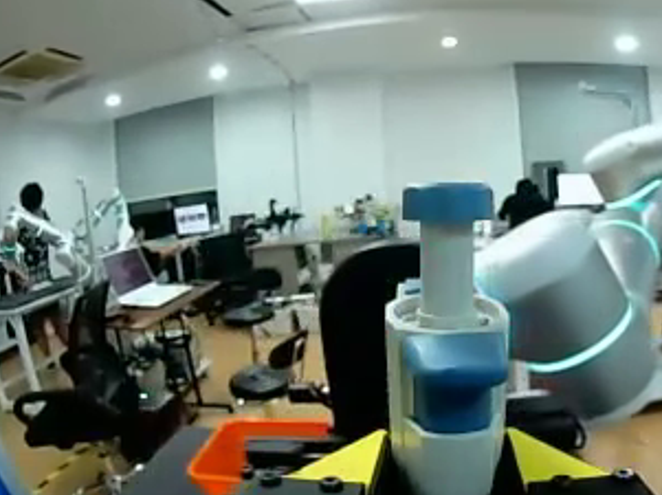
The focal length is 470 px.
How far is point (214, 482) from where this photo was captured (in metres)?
0.51

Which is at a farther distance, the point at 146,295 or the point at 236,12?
the point at 236,12

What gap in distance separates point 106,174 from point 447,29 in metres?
4.98

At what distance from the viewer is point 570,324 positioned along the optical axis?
0.967 ft

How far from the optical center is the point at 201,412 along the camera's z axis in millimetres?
2586

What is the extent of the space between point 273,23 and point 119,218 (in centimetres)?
201.7

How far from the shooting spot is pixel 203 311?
4.74m

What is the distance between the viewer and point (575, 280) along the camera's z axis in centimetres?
29.4

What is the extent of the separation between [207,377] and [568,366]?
3.11m

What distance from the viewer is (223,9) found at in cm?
322.2

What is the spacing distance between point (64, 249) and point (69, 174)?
11.561ft

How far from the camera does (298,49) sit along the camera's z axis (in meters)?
4.17

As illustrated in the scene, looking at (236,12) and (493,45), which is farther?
(493,45)

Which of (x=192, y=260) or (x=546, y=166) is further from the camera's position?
(x=192, y=260)

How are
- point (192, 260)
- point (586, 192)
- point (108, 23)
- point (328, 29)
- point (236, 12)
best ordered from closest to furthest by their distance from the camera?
1. point (108, 23)
2. point (236, 12)
3. point (328, 29)
4. point (586, 192)
5. point (192, 260)

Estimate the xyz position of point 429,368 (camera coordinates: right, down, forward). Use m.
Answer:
(0.018, 0.022, 0.082)

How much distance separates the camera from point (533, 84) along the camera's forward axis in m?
4.84

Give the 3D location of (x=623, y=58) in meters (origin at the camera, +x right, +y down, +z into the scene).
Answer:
(3.225, -2.256, 4.271)

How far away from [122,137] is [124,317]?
5.01m

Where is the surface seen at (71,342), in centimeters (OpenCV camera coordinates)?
(-92.3, 30.8, 142.5)

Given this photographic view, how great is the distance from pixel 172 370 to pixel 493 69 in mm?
4552

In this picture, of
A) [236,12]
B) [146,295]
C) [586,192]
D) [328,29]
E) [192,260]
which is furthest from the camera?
[192,260]

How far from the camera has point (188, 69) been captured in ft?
14.31
